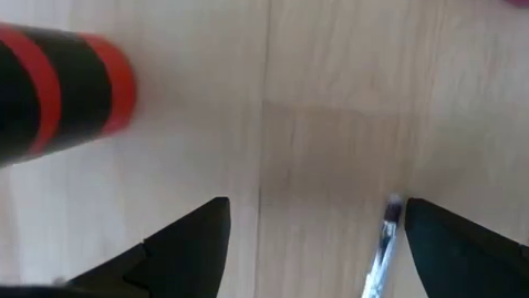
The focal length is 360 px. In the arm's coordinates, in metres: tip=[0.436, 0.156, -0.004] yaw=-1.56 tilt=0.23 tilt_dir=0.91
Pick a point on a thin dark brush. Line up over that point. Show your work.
Thin dark brush: pixel (374, 281)
Spot straight below the gripper: (324, 206)
Gap right in the picture ≈ 0.017 m
Gap up in the picture ≈ -0.024 m
Picture right, in the arm's axes = (cos(yaw), sin(yaw)) = (cos(-1.56), sin(-1.56)) = (0.011, -1.000)
Picture up, in the arm's axes = (-sin(yaw), cos(yaw)) = (1.000, 0.011)
Move = gap right · picture right + gap up · picture up = 0.017 · (0.011, -1.000) + (-0.024) · (1.000, 0.011) = (-0.024, -0.017) m
New position = tip + move = (0.436, 0.156) + (-0.024, -0.017) = (0.412, 0.139) m
Length of the move = √((-0.024)² + (-0.017)²) = 0.029 m
Lined up before moving (within 0.02 m)? 0.029 ≥ 0.02, so no
